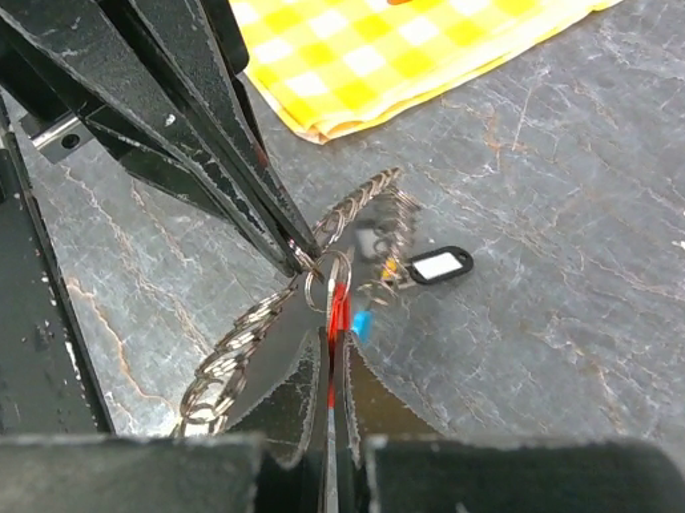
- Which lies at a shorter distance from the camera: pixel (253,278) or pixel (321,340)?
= pixel (321,340)
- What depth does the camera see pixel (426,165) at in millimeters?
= 355
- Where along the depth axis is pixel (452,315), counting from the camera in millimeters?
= 306
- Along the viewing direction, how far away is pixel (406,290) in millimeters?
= 314
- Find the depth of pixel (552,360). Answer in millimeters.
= 291
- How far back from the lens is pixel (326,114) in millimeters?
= 358
